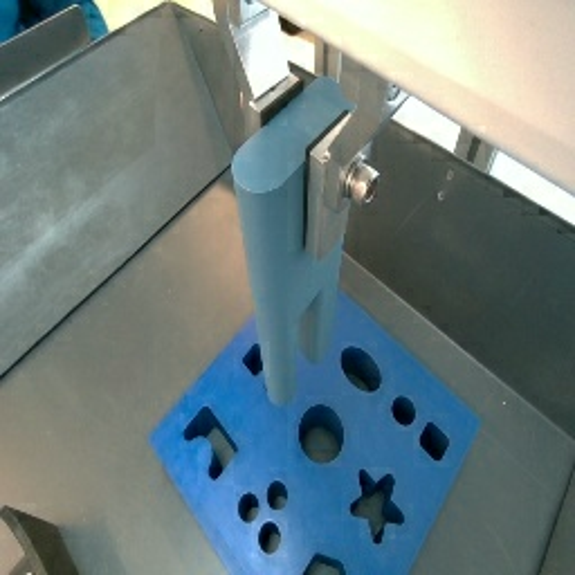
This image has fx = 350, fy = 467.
How much distance separates the camera from the flat deep-blue board at pixel (416, 484), in centimetres? Don't guess: give skip if it isn't shown. -> 31.0 cm
